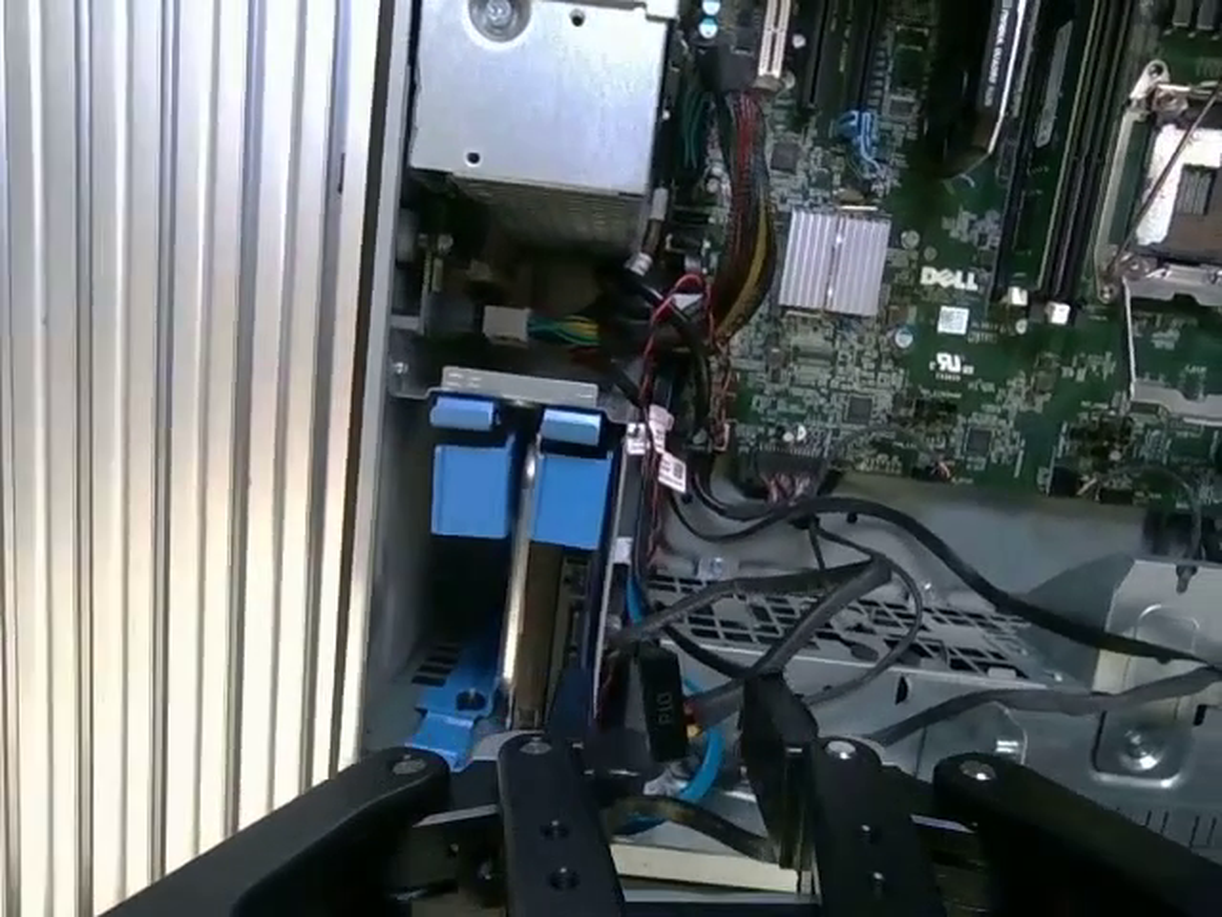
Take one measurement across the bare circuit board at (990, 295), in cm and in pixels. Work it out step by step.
Physical size ≈ 17.1 cm
Edges: (966, 481), (1019, 80)
Size in pixels = √((1019 − 966)² + (481 − 80)²) = 404 px
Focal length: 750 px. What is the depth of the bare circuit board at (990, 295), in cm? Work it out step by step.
Distance = focal length × physical size ÷ size in pixels = 750 × 17.1 ÷ 404 = 31.7 cm
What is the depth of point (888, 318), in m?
0.335
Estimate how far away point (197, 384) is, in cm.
37.1
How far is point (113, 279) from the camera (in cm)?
36.2
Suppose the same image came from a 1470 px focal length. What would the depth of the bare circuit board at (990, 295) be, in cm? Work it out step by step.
Distance = focal length × physical size ÷ size in pixels = 1470 × 17.1 ÷ 404 = 62.2 cm
